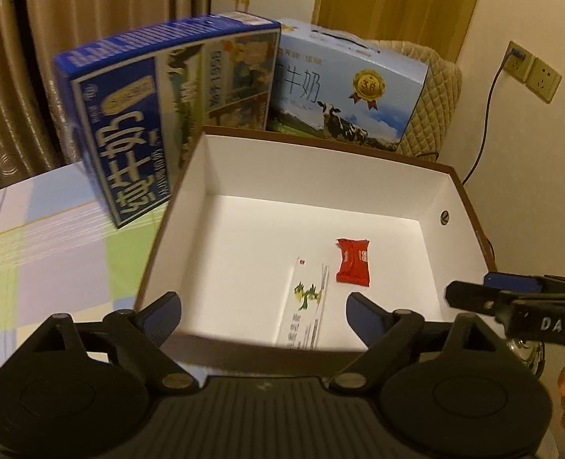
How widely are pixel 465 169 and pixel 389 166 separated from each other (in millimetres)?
584

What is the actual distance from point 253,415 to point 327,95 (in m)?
0.437

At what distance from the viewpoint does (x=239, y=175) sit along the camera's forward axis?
1.272 feet

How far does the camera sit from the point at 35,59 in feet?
2.452

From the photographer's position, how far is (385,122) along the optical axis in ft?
1.286

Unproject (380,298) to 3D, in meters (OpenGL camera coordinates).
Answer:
(0.125, -0.087, -0.354)

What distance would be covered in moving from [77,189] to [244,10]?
668 millimetres

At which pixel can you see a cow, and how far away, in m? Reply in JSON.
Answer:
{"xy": [334, 125], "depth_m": 0.438}

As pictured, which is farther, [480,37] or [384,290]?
[480,37]

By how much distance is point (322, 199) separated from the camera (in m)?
0.419

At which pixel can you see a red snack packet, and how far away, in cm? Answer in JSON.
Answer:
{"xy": [353, 261], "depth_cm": 36.1}

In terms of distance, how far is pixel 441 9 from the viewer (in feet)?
1.616

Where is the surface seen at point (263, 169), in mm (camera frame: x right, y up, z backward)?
(-25, 78, -378)

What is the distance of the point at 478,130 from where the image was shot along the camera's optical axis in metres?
0.674

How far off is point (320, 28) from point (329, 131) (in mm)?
188

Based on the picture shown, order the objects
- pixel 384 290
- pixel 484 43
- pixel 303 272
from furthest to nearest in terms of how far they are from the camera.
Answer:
pixel 484 43 → pixel 384 290 → pixel 303 272

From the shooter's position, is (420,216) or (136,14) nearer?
(420,216)

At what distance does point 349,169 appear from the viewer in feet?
1.218

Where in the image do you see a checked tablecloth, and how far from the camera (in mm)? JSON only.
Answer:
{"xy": [33, 250], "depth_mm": 304}

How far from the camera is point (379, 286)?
36.4 centimetres
